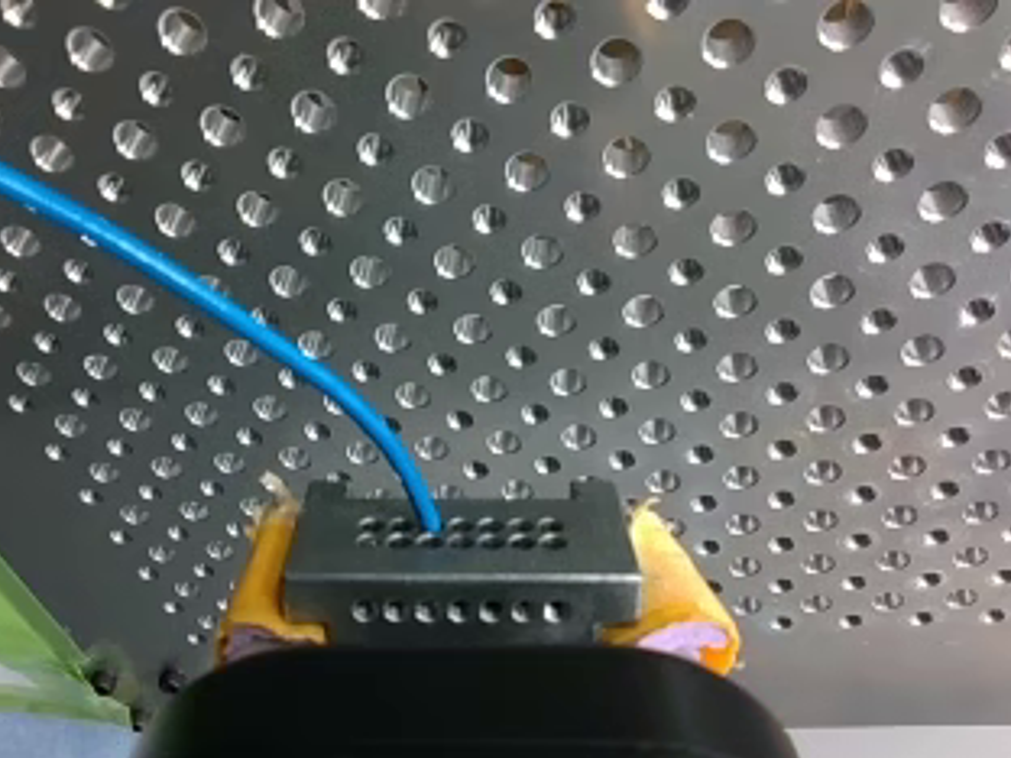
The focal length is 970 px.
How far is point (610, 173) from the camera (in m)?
0.200
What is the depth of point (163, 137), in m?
0.206
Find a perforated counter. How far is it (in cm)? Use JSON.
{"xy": [853, 325], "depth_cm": 22.1}
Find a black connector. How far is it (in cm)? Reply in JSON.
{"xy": [461, 549], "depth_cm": 11.8}
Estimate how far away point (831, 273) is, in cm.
21.2
